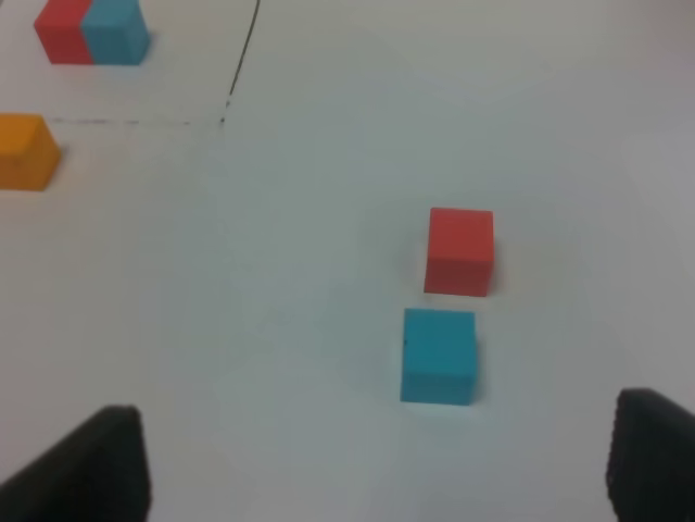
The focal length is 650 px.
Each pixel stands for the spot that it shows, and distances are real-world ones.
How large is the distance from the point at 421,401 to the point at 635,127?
294 mm

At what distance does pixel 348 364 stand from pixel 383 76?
0.938ft

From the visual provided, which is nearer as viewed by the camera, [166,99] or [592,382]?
[592,382]

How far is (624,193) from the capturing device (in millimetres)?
465

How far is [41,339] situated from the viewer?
40.2 centimetres

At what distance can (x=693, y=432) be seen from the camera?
9.8cm

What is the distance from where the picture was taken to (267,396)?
372mm

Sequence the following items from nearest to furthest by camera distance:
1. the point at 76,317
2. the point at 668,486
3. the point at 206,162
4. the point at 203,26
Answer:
the point at 668,486 → the point at 76,317 → the point at 206,162 → the point at 203,26

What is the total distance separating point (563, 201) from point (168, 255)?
275 millimetres

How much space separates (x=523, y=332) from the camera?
1.292ft

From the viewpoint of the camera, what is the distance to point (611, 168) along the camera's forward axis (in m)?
0.482

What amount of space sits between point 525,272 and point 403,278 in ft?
0.257

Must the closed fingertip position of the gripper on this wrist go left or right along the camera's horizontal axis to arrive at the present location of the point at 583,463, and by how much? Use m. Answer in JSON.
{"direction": "right", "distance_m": 0.119}

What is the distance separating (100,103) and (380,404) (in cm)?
35.9

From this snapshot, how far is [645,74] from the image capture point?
0.551m

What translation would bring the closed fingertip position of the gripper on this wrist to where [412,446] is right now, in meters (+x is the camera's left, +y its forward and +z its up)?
(-0.031, 0.231, -0.066)

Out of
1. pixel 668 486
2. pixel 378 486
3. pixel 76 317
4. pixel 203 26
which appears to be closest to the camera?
pixel 668 486

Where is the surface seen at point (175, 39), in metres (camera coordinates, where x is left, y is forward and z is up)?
(0.157, 0.609, 0.208)

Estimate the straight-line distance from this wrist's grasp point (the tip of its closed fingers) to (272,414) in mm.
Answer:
255

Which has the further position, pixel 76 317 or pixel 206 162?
pixel 206 162

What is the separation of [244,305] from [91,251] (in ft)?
0.387

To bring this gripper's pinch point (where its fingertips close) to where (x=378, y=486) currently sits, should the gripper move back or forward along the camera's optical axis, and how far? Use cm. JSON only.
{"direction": "forward", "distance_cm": 21.7}

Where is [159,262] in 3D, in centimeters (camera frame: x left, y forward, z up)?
(12.4, 43.8, 0.2)

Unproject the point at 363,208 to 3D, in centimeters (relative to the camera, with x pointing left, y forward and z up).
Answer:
(-1.3, 46.4, 4.1)

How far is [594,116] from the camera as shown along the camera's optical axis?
0.519 meters

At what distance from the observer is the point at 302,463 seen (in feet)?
1.136
